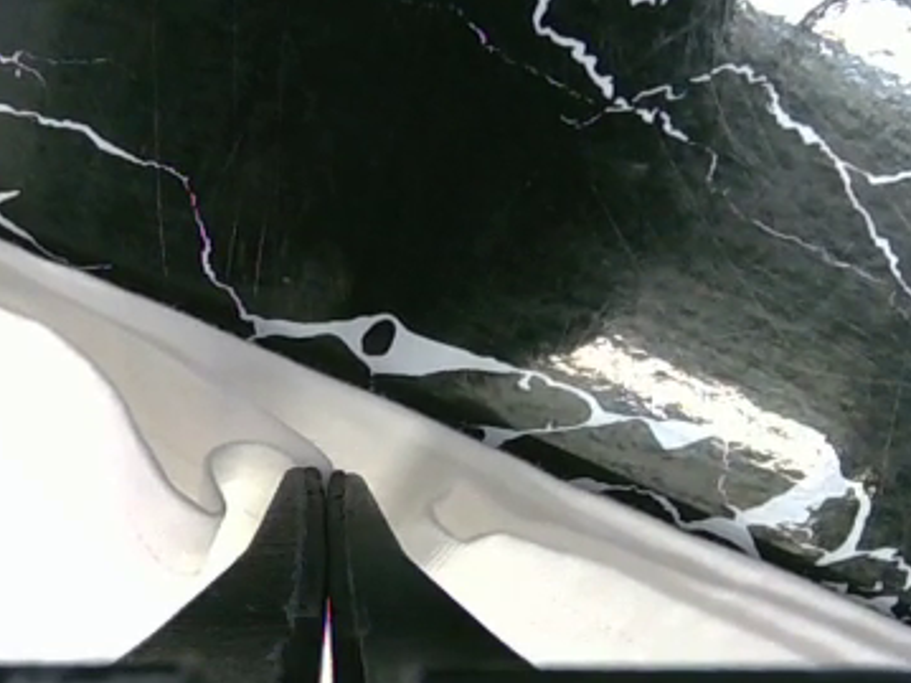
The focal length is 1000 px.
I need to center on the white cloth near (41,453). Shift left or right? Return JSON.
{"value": "left"}
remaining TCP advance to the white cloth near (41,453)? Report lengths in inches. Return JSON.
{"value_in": 0.9}
